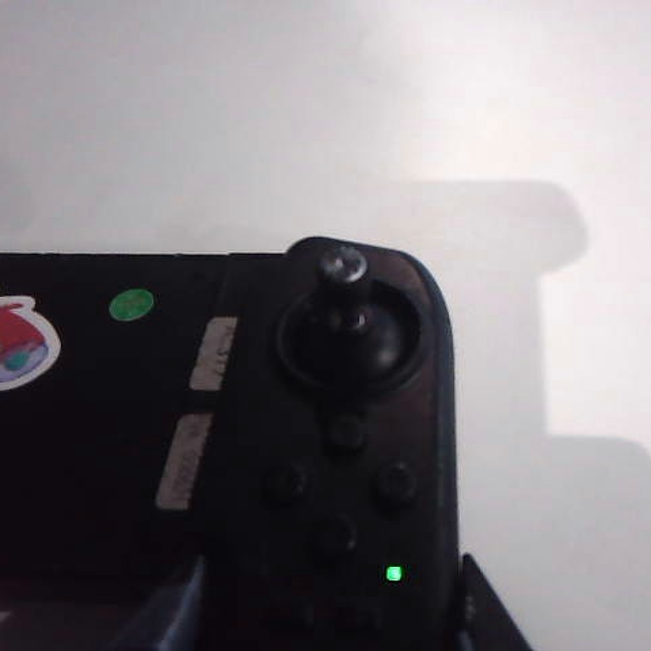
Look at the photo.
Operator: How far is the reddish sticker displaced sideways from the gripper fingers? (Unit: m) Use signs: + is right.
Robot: -0.078
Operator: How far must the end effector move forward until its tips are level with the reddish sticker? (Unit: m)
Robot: 0.051
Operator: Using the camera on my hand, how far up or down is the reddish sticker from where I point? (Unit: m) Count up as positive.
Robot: 0.006
